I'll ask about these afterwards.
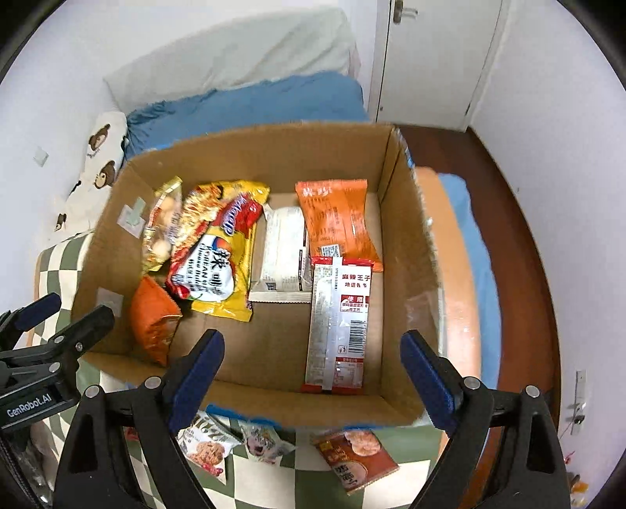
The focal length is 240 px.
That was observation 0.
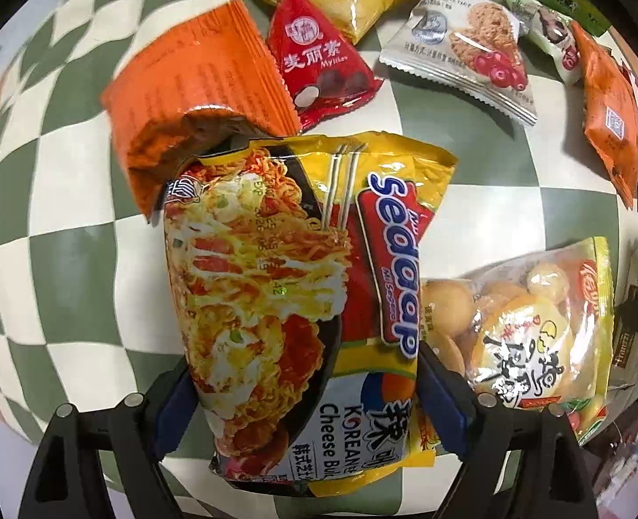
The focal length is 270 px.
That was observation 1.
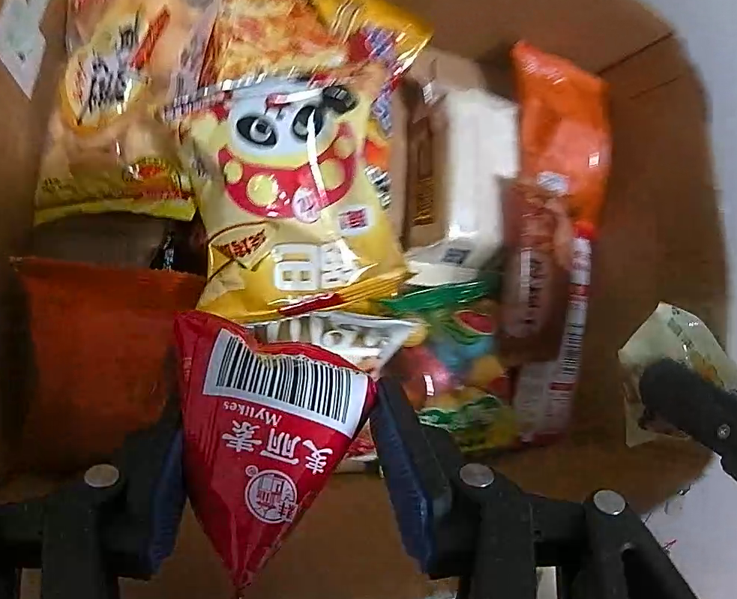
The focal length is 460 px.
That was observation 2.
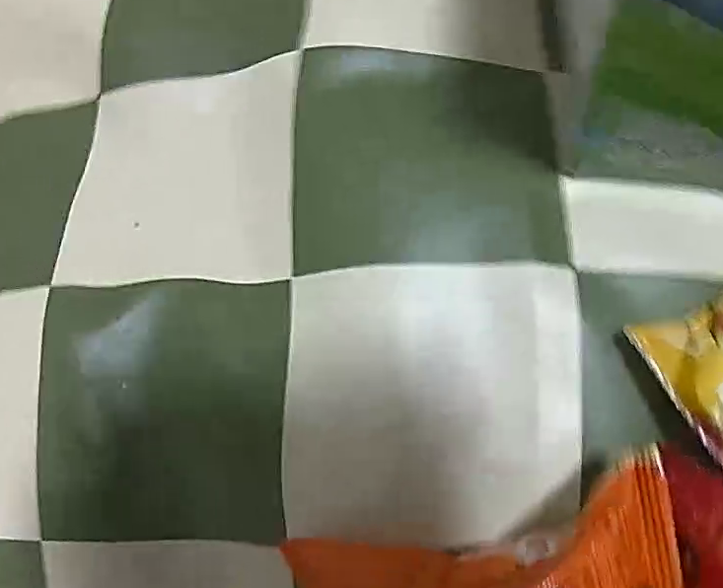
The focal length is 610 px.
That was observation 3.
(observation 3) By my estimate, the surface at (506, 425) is 145 mm from the camera.
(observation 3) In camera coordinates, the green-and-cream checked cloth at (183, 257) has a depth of 170 mm.
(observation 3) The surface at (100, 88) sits 193 mm from the camera.
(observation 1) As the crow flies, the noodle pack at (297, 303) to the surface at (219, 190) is 46 mm.
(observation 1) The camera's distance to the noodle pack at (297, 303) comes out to 84 mm.
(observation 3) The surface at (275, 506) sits 147 mm from the camera.
